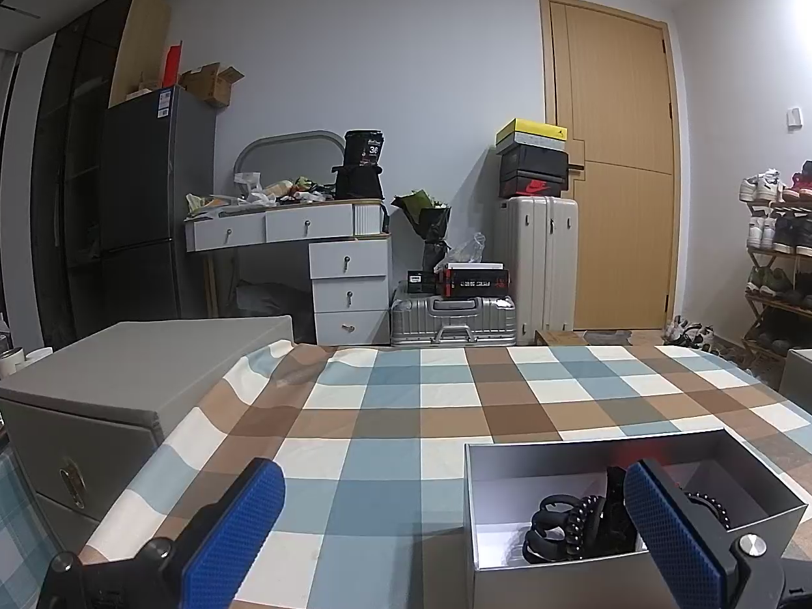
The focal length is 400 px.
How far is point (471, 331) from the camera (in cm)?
151.0
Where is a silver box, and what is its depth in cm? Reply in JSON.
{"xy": [519, 602], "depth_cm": 14.0}
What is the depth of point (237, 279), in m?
1.92
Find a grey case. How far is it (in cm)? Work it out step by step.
Pixel: (421, 320)
Edges: (391, 318), (515, 321)
Size in pixels = sqrt((515 - 391)**2 + (321 - 318)**2) = 124 px
Real size ~ 46.9 cm
Depth = focal length * real size / size in pixels = 400 * 46.9 / 124 = 151.3 cm
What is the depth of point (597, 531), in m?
0.19
